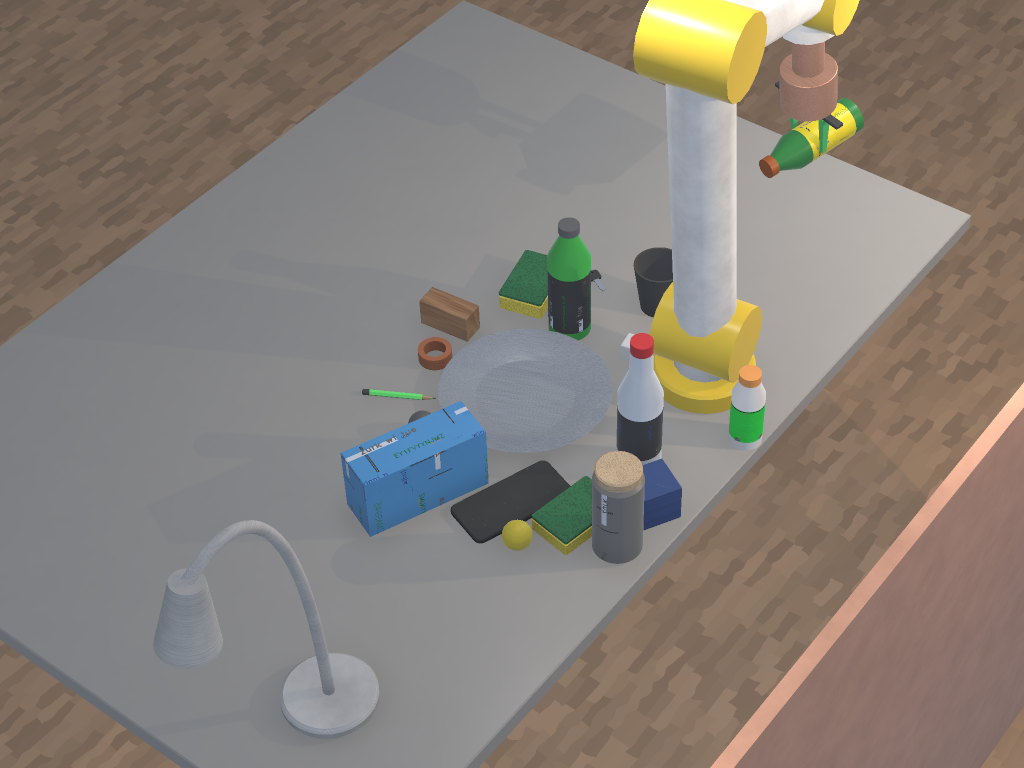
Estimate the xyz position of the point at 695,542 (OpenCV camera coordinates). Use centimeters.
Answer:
(33.9, 29.3, 360.6)

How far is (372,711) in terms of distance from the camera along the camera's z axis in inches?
91.99

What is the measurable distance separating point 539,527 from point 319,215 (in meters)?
0.733

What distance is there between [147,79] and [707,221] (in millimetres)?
2546

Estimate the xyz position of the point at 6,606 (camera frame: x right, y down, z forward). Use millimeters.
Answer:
(-643, 283, 2480)

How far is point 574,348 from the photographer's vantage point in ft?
9.062

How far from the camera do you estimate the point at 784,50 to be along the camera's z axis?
4.677 meters

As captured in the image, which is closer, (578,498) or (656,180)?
(578,498)

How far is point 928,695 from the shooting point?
8.785 ft

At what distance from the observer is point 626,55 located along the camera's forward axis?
15.354 ft

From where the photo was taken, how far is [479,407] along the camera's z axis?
2.700 m

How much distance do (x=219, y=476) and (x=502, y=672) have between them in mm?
506

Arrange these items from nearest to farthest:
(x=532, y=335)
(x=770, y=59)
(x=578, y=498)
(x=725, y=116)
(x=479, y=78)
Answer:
(x=725, y=116), (x=578, y=498), (x=532, y=335), (x=479, y=78), (x=770, y=59)

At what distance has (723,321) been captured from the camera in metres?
2.598

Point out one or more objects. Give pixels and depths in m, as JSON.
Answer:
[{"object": "bottle", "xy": [640, 404], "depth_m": 2.500}]

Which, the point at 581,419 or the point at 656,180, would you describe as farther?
the point at 656,180

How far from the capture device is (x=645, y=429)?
2530 millimetres

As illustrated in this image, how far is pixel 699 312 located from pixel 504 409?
0.313 metres
